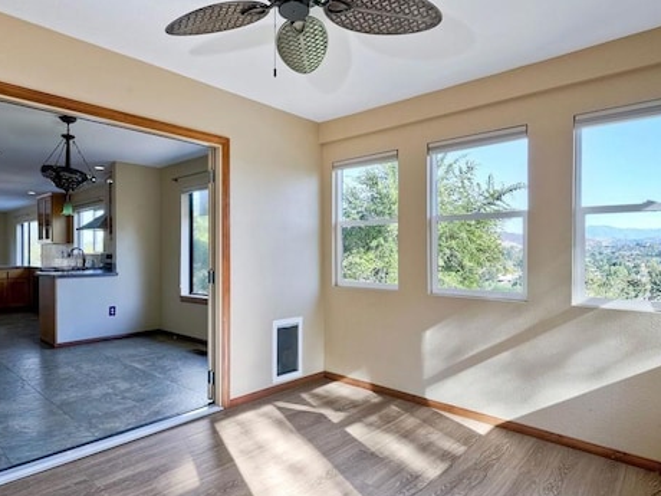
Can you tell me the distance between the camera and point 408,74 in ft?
9.84

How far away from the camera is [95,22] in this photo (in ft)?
7.36

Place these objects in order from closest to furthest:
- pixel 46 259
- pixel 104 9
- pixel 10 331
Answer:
pixel 104 9 → pixel 10 331 → pixel 46 259

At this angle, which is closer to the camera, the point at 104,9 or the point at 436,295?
the point at 104,9

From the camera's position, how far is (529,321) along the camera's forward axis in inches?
115

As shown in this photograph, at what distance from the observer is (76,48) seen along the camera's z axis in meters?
2.40

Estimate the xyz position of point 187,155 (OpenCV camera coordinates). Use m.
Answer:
(-1.98, -1.26, 5.55)

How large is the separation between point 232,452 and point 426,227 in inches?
87.7

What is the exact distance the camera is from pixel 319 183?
412 centimetres

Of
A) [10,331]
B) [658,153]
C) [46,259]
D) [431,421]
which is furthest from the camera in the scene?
[46,259]

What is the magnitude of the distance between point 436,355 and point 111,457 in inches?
95.1

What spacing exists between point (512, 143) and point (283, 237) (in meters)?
1.97

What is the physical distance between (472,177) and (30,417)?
3850 mm

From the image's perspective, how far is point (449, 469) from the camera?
2.39 meters

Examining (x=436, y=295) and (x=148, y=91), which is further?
(x=436, y=295)

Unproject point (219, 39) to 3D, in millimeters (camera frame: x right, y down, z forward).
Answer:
(-672, -1243, 2442)

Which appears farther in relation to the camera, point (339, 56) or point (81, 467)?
point (339, 56)

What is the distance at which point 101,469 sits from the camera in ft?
7.44

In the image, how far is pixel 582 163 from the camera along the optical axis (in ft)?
9.13

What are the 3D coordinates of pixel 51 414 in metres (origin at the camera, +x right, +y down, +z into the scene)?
(-2.17, 1.29, 3.01)

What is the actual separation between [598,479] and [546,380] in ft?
2.06

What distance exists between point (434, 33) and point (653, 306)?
6.78ft

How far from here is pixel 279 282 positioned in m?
3.67
